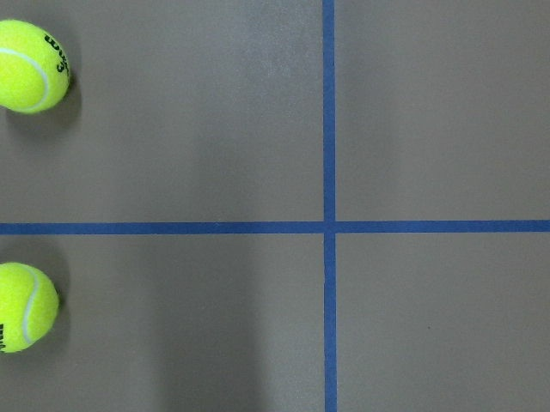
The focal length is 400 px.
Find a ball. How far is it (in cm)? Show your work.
Location: (35, 75)
Endpoints: (35, 26), (35, 112)
Apparent span = 112 - 26 = 86 px
Real span: about 6.5 cm
Distance = focal length * real span / apparent span = 400 * 6.5 / 86 = 30.2 cm
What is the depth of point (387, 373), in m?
0.33
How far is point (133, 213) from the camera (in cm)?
34.5
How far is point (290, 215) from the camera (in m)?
0.34
